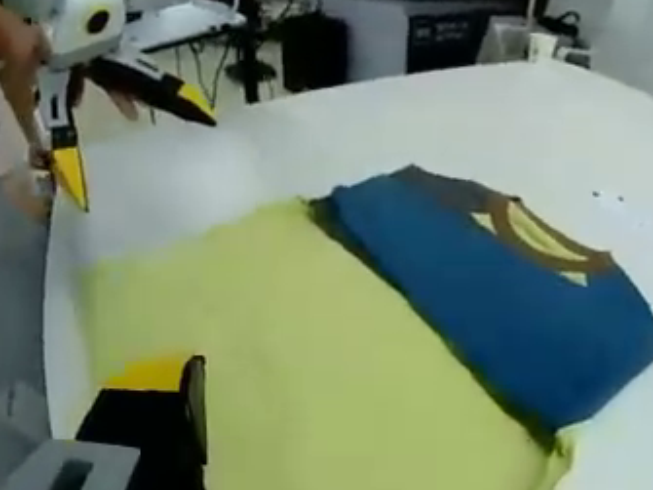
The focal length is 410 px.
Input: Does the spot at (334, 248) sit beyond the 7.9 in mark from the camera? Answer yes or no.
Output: Yes.
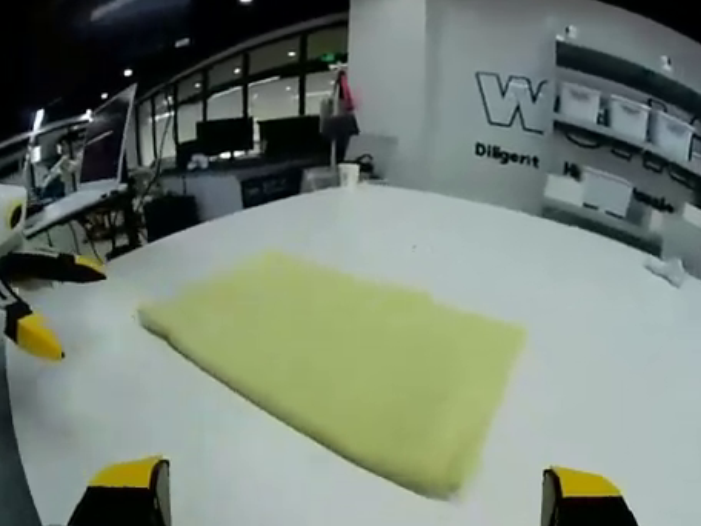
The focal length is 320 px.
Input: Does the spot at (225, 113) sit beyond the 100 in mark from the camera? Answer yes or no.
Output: Yes.
